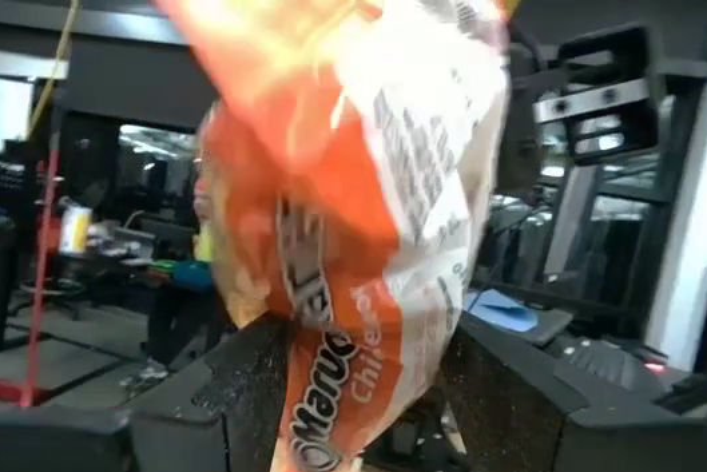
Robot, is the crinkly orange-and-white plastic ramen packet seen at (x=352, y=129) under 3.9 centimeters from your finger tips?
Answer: no
